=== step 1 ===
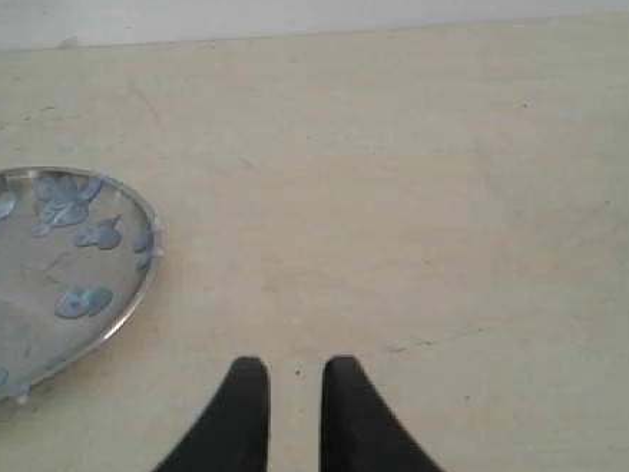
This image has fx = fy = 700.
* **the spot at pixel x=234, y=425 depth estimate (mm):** 89
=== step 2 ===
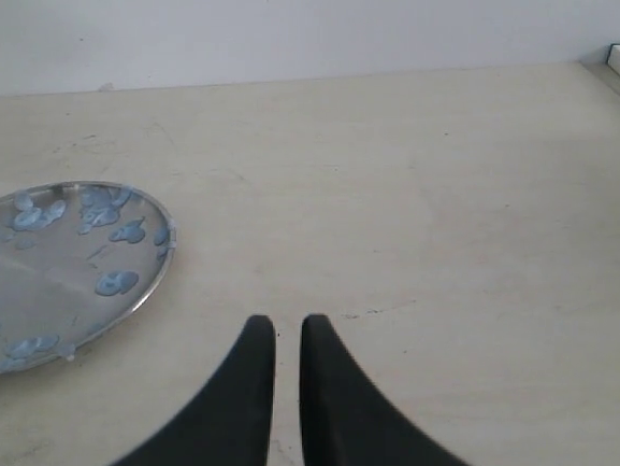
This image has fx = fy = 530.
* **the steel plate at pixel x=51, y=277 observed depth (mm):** 391
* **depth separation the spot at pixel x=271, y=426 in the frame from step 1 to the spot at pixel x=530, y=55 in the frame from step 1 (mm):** 500
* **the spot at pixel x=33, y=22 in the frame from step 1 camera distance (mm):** 634
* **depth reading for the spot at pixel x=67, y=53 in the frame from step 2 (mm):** 609
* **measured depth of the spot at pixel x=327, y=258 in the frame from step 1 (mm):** 403
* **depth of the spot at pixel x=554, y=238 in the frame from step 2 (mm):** 402
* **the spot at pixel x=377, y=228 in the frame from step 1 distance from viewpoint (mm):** 422
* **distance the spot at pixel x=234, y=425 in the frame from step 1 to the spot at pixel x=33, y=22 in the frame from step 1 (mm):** 635
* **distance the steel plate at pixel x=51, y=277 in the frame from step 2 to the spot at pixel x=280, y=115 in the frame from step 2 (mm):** 296
